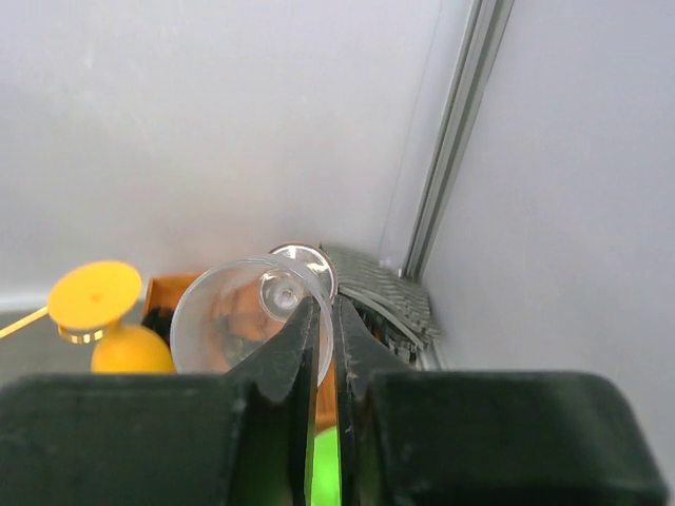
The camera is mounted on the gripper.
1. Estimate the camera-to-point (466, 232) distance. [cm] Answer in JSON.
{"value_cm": 56.9}
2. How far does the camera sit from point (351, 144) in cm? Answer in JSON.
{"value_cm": 55.9}
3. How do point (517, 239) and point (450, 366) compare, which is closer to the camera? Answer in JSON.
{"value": "point (517, 239)"}
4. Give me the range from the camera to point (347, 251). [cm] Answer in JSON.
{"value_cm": 69.0}
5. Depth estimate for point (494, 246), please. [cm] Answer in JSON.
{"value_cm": 50.3}
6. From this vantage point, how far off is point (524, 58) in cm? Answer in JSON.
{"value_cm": 41.6}
